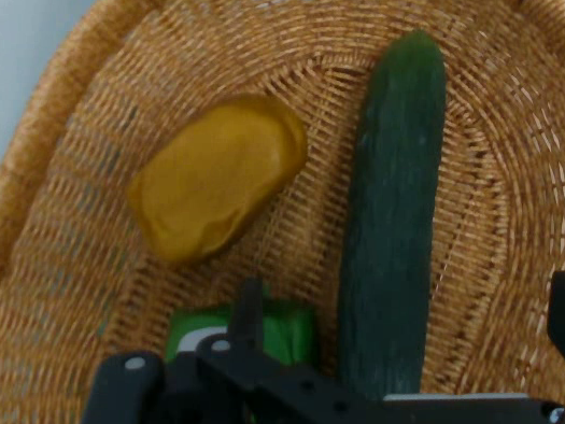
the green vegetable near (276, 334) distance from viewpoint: 26.6 cm
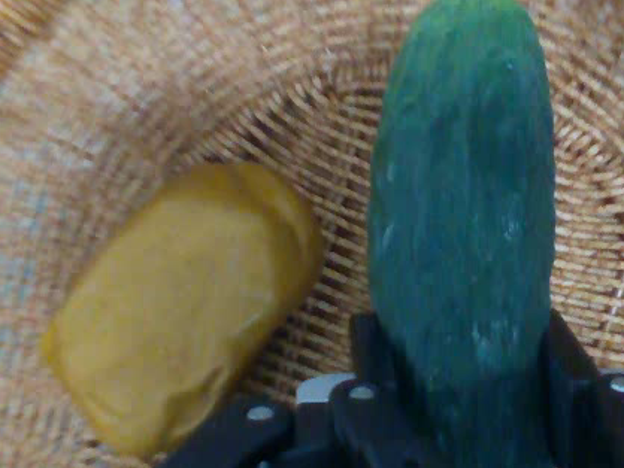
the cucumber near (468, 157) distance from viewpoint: 16.4 cm
